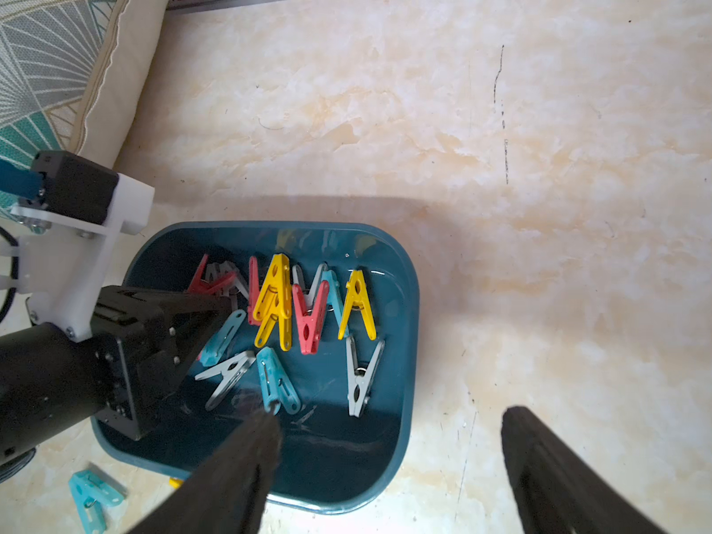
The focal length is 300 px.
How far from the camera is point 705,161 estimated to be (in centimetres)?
20.8

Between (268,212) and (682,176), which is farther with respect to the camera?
(268,212)

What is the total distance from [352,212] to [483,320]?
151 mm

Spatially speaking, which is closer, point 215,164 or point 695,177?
point 695,177

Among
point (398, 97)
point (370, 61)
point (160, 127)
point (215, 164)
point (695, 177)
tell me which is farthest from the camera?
point (160, 127)

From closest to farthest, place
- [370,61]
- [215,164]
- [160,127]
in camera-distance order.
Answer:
[370,61] → [215,164] → [160,127]

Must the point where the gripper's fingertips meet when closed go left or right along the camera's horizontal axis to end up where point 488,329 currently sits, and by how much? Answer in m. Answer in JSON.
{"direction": "right", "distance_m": 0.095}

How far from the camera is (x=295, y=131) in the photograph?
342 millimetres

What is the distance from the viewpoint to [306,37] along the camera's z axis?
0.38 m

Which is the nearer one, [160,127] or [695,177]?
[695,177]

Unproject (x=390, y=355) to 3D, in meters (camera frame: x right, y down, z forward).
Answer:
(0.029, 0.066, 0.241)

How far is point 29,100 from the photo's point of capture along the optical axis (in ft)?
0.91

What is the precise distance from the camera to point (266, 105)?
1.204 ft

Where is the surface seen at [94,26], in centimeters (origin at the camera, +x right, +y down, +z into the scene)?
(-25.6, -22.1, 31.8)

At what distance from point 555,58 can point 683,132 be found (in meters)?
0.12

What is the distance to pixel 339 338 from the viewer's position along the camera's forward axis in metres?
0.24

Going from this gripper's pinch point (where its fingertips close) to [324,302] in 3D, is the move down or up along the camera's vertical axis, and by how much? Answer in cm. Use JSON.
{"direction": "up", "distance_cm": 2.2}

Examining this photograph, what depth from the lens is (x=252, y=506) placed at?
86 mm

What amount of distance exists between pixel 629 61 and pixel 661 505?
0.33 metres

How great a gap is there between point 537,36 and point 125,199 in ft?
1.23

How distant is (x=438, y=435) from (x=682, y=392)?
0.544 feet

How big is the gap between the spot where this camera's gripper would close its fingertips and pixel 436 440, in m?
0.15

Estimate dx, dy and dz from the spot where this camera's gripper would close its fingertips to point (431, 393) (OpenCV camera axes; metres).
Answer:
(0.049, 0.042, 0.132)

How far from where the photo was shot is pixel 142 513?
11.03 inches

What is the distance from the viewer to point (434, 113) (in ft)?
0.96

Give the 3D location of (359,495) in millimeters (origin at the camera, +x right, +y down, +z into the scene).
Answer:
(3, 120, 169)

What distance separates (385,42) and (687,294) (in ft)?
1.18
